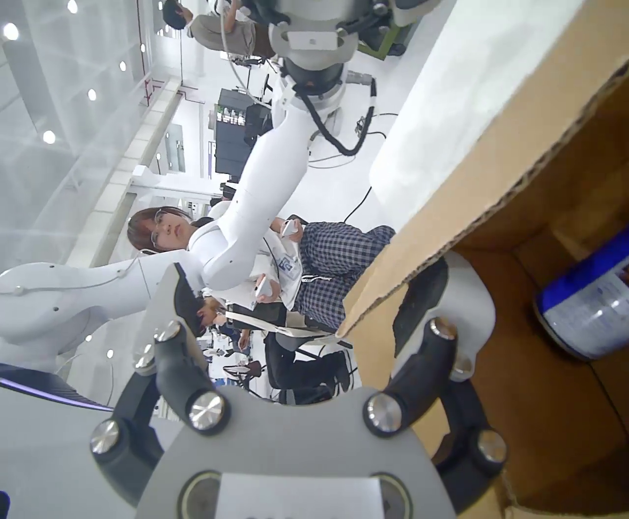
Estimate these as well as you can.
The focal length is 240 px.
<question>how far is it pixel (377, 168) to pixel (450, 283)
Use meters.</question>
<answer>0.486 meters.</answer>
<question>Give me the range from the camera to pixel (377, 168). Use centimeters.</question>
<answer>51.3 centimeters.</answer>
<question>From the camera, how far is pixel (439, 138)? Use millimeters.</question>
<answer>360 millimeters.</answer>
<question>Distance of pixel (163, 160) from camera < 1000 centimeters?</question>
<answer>Yes.</answer>
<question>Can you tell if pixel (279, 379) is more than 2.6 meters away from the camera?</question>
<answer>No.</answer>
